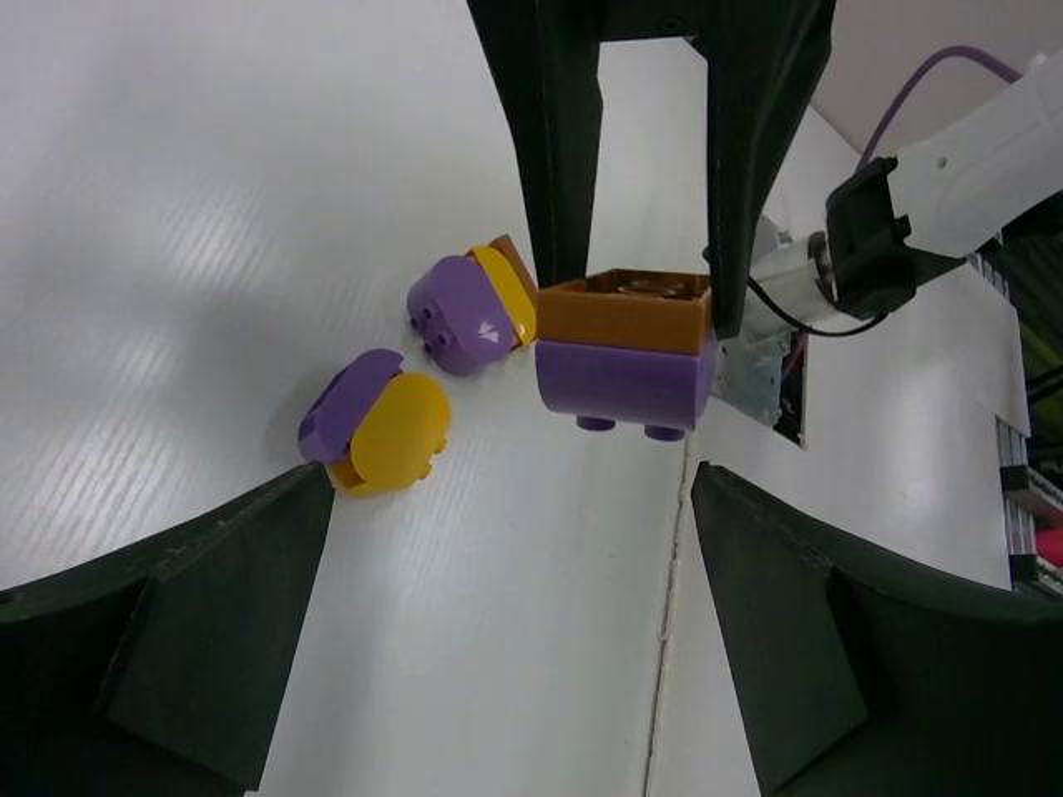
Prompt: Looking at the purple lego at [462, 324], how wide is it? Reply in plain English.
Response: From the image, the width of the purple lego at [462, 324] is estimated at 4.8cm.

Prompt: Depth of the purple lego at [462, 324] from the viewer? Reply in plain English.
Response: The range from the camera to the purple lego at [462, 324] is 34.9cm.

